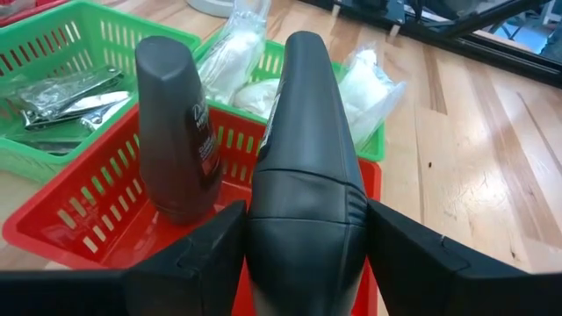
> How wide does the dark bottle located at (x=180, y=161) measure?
3.2 cm
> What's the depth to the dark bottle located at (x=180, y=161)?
13.3 cm
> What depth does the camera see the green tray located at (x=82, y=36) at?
24.4 cm
